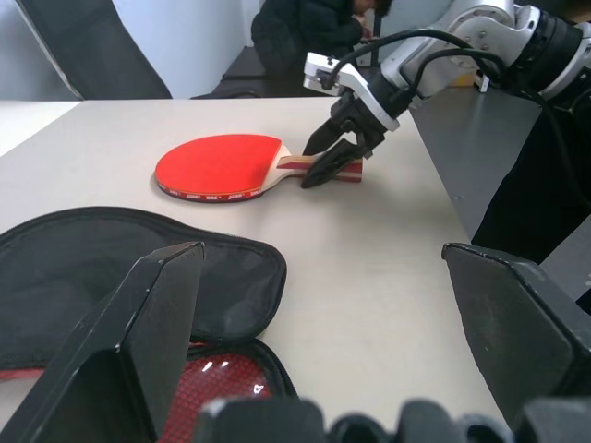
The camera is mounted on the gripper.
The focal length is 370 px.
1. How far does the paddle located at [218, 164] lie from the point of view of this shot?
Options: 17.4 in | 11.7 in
17.4 in
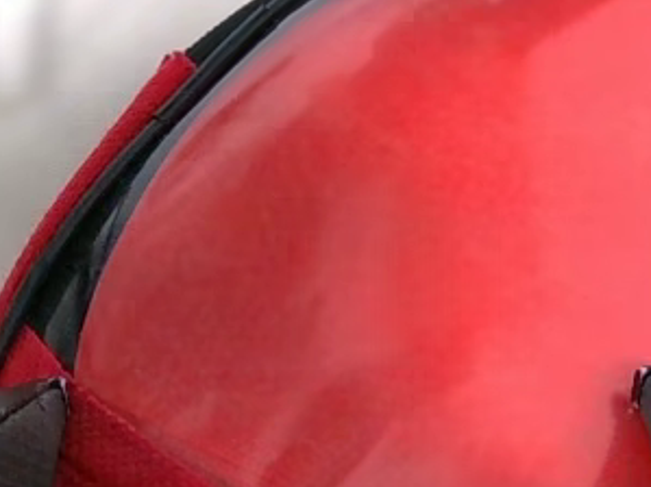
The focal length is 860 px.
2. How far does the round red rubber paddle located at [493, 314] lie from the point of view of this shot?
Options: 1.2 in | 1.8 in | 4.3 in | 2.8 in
4.3 in
